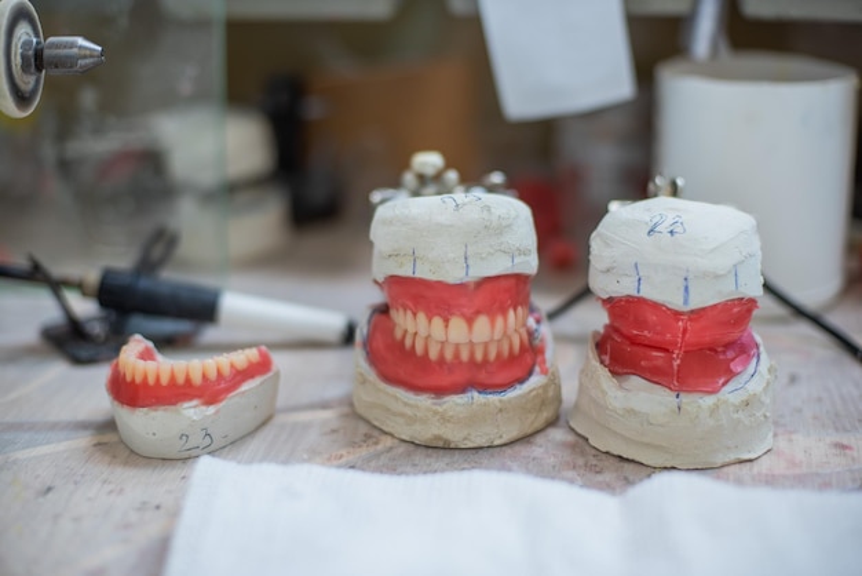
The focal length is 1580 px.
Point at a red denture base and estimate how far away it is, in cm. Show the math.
Location: (450, 350)
Opposite edges: (366, 339), (530, 331)
Size in the image = √((530 - 366)² + (339 - 331)²) = 164 px
Physical size ≈ 6.0 cm
Depth = focal length × physical size / size in the image = 1580 × 6.0 / 164 = 57.8 cm
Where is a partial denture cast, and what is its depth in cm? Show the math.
Location: (676, 338)
Opposite edges: (674, 197), (679, 467)
Size in the image = √((679 - 674)² + (467 - 197)²) = 270 px
Physical size ≈ 9.6 cm
Depth = focal length × physical size / size in the image = 1580 × 9.6 / 270 = 56.2 cm
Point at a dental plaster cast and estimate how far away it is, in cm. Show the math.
Location: (456, 319)
Opposite edges: (434, 153), (464, 445)
Size in the image = √((464 - 434)² + (445 - 153)²) = 294 px
Physical size ≈ 10.8 cm
Depth = focal length × physical size / size in the image = 1580 × 10.8 / 294 = 58.0 cm
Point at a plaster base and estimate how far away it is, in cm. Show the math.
Location: (676, 416)
Opposite edges: (572, 411), (770, 422)
Size in the image = √((770 - 572)² + (422 - 411)²) = 198 px
Physical size ≈ 7.1 cm
Depth = focal length × physical size / size in the image = 1580 × 7.1 / 198 = 56.7 cm
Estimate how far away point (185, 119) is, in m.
0.781
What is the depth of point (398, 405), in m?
0.587
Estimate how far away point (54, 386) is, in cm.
63.9
